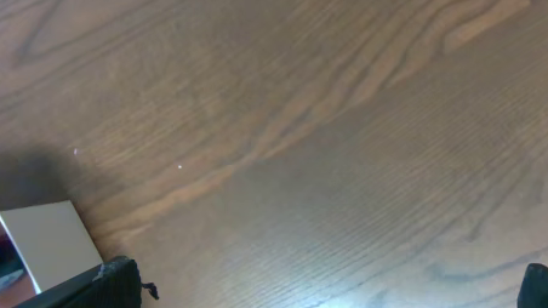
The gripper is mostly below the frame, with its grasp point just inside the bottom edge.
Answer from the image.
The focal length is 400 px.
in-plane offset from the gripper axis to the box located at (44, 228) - Left: 278 mm and down: 160 mm.
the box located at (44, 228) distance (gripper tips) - 402 mm.
